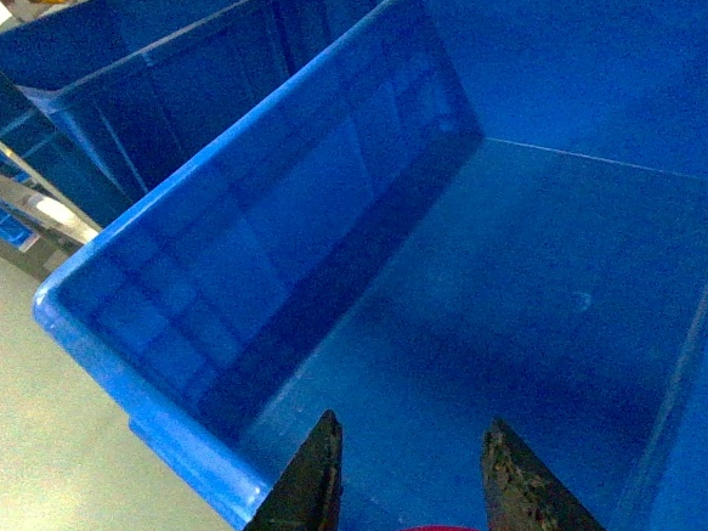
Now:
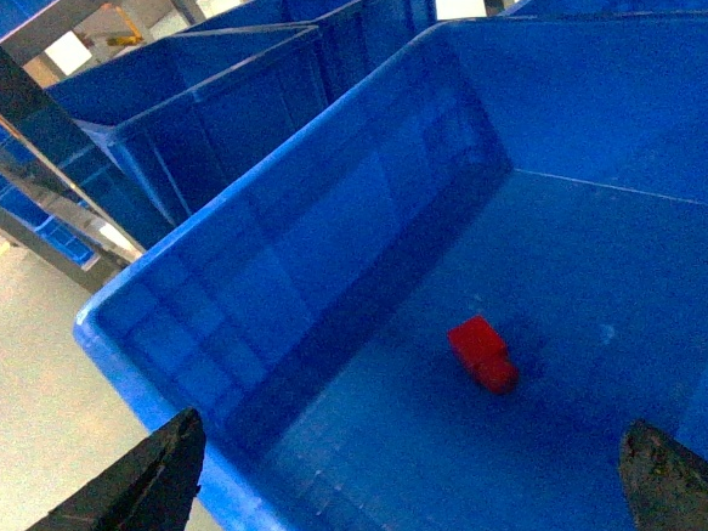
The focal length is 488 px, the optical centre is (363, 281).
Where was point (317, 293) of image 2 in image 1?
[291, 266]
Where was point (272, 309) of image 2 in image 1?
[246, 283]
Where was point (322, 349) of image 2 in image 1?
[298, 324]
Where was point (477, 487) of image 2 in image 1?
[464, 456]
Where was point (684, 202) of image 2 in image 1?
[653, 171]
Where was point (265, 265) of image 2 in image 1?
[238, 237]
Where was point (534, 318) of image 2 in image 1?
[513, 288]
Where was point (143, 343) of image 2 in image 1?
[111, 322]
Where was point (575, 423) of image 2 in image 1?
[556, 389]
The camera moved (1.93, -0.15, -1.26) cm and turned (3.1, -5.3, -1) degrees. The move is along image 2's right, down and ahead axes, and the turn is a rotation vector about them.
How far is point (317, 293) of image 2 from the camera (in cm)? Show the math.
Same point in image 1: (291, 266)
Lens distortion: small
With the camera's turn undone = (291, 266) rotated by (-3.1, 5.3, 1) degrees = (337, 292)
Shift in x = 337 - 317 = 20 px
Pixels from centre = 337 - 363 = -26 px
Depth = (focal length * move right - pixels from centre * move ahead) / shift = (488 * 1.93 - (-26) * (-1.26)) / 20 = (941.84 - 32.76) / 20 = 909.08 / 20 = 45.5 cm
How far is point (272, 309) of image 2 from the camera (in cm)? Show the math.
Same point in image 1: (246, 283)
Lens distortion: small
With the camera's turn undone = (246, 283) rotated by (-3.1, 5.3, 1) degrees = (292, 308)
Shift in x = 292 - 272 = 20 px
Pixels from centre = 292 - 363 = -71 px
Depth = (focal length * move right - pixels from centre * move ahead) / shift = (488 * 1.93 - (-71) * (-1.26)) / 20 = (941.84 - 89.46) / 20 = 852.38 / 20 = 42.6 cm
